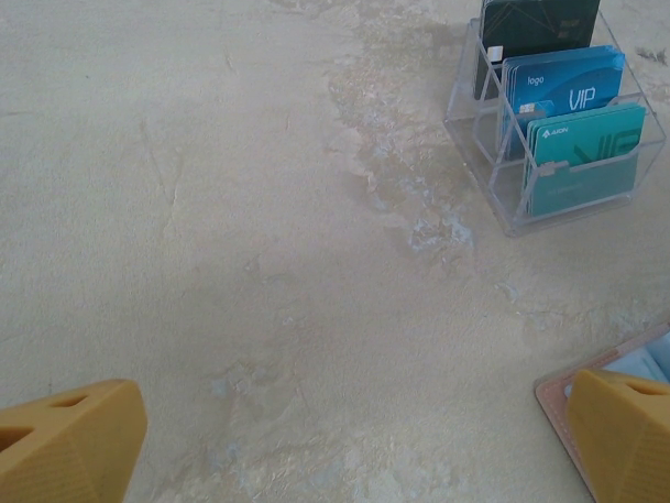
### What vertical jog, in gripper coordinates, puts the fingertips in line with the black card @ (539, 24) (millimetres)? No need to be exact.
74 millimetres up

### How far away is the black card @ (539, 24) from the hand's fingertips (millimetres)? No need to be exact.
~259 millimetres

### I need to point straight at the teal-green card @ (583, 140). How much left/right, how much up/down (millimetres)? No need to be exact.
139 millimetres right and 11 millimetres up

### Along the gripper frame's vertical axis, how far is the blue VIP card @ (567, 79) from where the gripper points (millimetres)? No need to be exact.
44 millimetres up

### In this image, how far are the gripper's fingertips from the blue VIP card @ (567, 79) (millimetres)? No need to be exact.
~247 millimetres

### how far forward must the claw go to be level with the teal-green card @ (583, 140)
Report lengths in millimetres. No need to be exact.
~187 millimetres

